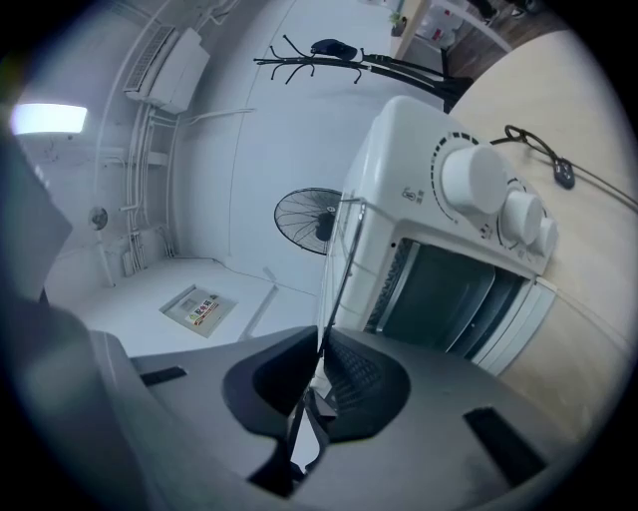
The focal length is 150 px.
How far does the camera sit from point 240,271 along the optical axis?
167.3 centimetres

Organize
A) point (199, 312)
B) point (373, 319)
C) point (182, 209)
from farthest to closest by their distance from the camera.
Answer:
1. point (182, 209)
2. point (199, 312)
3. point (373, 319)

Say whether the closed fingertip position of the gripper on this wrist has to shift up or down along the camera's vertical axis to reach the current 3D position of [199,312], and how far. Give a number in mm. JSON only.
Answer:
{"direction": "down", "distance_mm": 478}

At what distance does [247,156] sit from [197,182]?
2.375 ft

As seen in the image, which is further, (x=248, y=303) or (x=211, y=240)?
(x=211, y=240)

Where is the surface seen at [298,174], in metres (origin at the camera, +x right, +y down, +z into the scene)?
(-0.200, -0.731, 1.336)

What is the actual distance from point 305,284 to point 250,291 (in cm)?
60.4

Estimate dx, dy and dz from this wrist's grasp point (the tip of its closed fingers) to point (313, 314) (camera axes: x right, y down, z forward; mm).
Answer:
(-51, 566, 1276)

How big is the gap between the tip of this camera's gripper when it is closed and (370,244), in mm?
72

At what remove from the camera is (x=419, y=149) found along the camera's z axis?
60mm

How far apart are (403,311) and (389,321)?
0.05 m

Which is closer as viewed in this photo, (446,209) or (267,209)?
(446,209)

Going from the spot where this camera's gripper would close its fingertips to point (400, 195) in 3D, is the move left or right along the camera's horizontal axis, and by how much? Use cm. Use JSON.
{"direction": "right", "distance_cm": 4.9}

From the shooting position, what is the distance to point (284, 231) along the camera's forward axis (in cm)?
109.2

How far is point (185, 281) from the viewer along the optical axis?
1.26m

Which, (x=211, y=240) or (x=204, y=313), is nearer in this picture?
(x=204, y=313)

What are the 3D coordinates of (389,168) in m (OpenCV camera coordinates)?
(0.035, -0.041, 0.066)

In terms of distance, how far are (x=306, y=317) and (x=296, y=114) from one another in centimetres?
195.4

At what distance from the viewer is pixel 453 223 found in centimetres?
7.1

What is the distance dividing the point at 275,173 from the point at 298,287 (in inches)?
49.76

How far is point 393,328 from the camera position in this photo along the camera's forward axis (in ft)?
1.16

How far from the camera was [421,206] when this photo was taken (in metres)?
0.07

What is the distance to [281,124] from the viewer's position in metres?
1.18

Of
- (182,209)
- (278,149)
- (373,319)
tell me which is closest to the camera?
(373,319)

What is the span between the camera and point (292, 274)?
1.67 metres

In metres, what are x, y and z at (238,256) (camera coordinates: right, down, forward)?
(-0.966, 0.075, 1.670)

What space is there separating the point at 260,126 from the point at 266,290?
1688 millimetres
